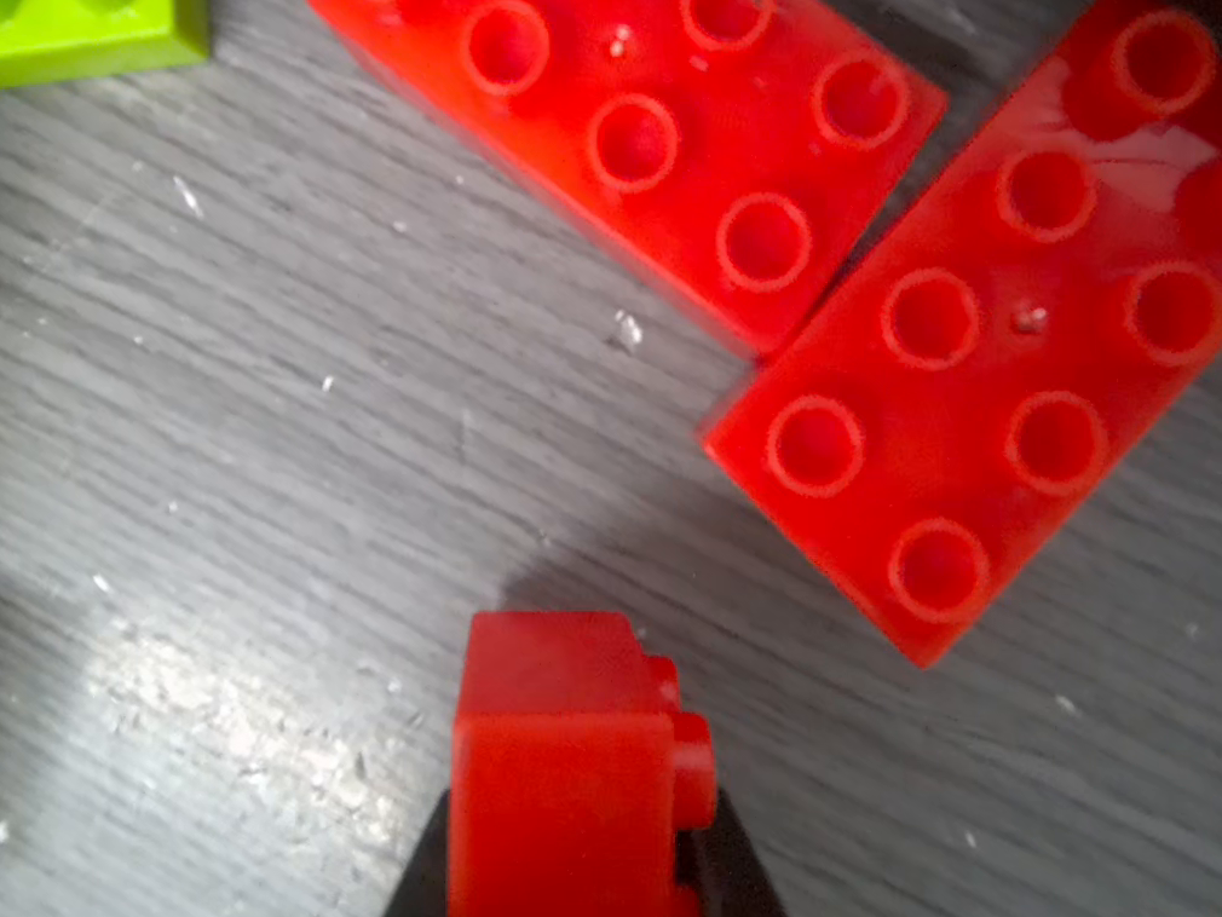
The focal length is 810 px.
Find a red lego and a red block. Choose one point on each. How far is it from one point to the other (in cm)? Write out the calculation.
Red lego: pixel (581, 784), depth ≈ 6.6 cm
Red block: pixel (1137, 199), depth ≈ 8.1 cm
Offset in the image plane ≈ 7.3 cm
Depth offset = 8.1 − 6.6 = 1.5 cm
Straight-line distance = √(offset in the image plane² + depth offset²) = √(7.3² + 1.5²) = 7.5 cm
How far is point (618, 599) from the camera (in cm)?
10.3
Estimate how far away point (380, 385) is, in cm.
10.6
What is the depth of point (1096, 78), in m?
0.08
